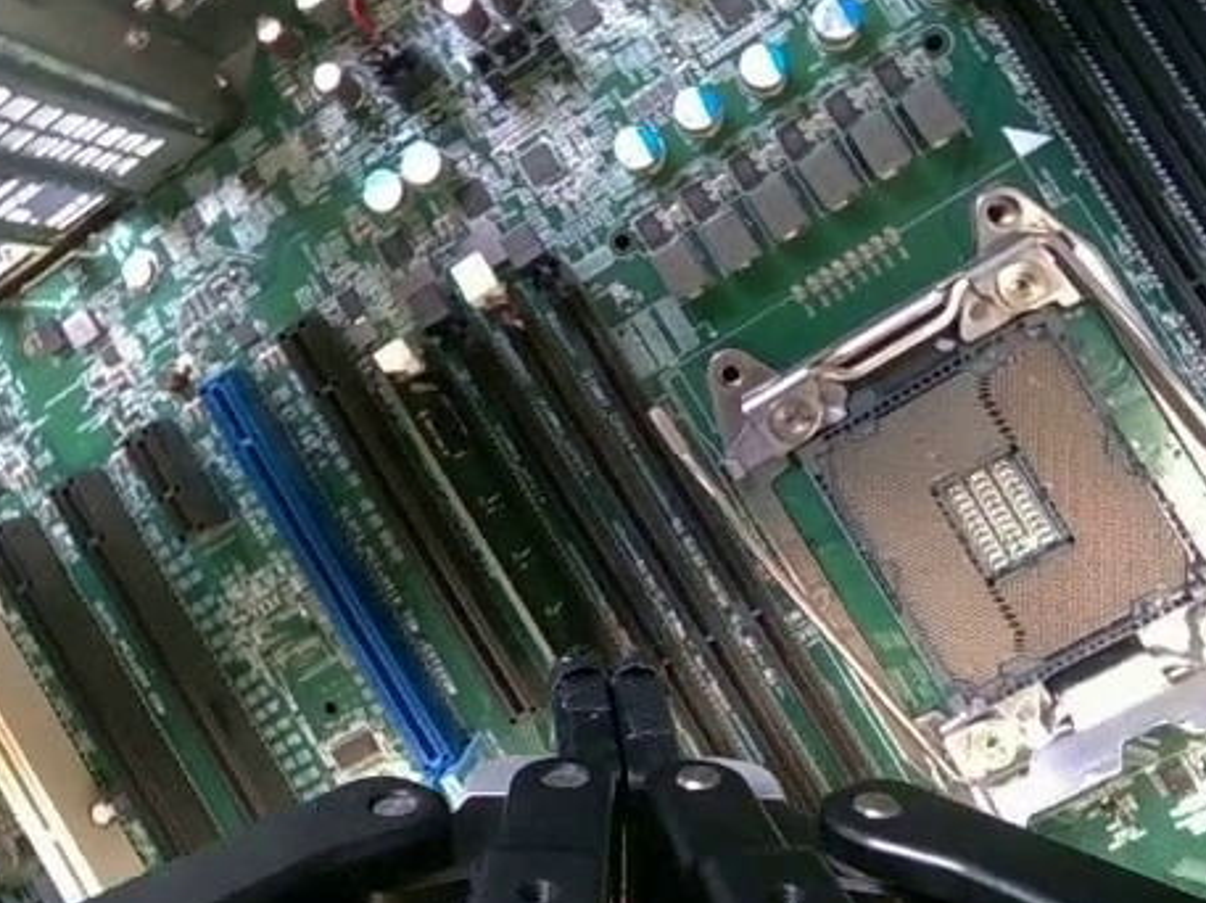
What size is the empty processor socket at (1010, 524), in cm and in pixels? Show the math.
Physical size ≈ 5.8 cm
Opposite edges: (921, 378), (1088, 650)
Apparent size = √((1088 − 921)² + (650 − 378)²) = 319 px
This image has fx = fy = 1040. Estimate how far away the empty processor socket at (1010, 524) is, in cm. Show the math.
Depth = focal length × physical size ÷ apparent size = 1040 × 5.8 ÷ 319 = 18.9 cm
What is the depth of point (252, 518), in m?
0.22
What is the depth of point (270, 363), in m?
0.22
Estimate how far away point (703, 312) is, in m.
0.20
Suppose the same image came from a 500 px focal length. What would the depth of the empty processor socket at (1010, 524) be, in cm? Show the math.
Depth = focal length × physical size ÷ apparent size = 500 × 5.8 ÷ 319 = 9.1 cm
